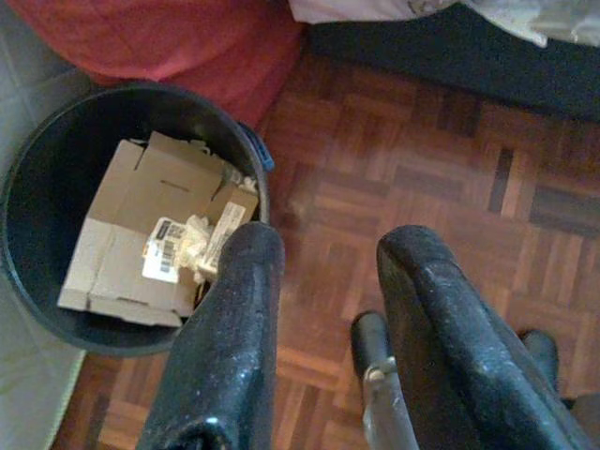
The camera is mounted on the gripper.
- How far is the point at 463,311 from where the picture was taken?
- Around 6 centimetres.
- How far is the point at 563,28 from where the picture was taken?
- Around 48 centimetres.
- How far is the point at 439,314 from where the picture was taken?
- Around 7 centimetres.
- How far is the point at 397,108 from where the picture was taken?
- Around 73 centimetres.
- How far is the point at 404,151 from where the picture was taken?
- Around 72 centimetres.
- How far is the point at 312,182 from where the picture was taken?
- Around 72 centimetres.
